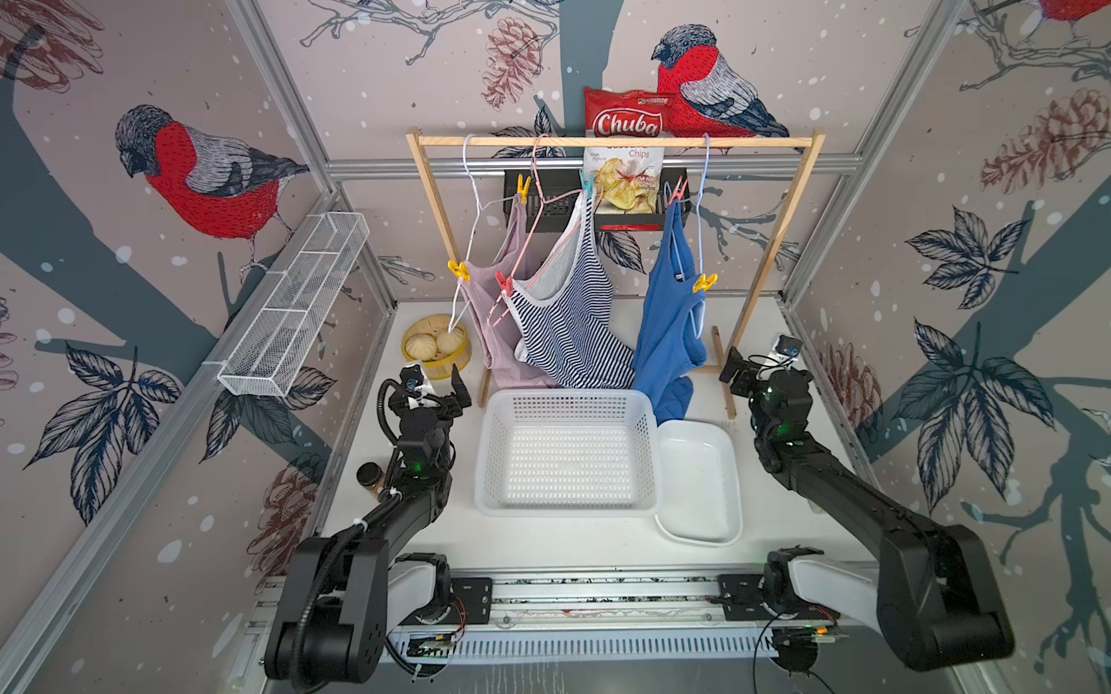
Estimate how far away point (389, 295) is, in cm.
124.4
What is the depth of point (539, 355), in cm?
82.5
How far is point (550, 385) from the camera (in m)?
1.00
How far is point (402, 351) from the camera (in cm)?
104.6
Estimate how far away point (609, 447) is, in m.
0.94
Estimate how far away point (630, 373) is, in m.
1.03
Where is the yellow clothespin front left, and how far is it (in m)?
(463, 272), 0.649 m
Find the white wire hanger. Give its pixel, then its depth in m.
(452, 321), 0.643 m
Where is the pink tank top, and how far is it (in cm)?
(493, 309), 67.4 cm
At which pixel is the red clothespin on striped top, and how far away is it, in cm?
(508, 286), 67.1 cm
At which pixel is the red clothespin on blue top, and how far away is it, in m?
(679, 192), 0.797 m
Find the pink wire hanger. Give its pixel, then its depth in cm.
(543, 201), 69.5 cm
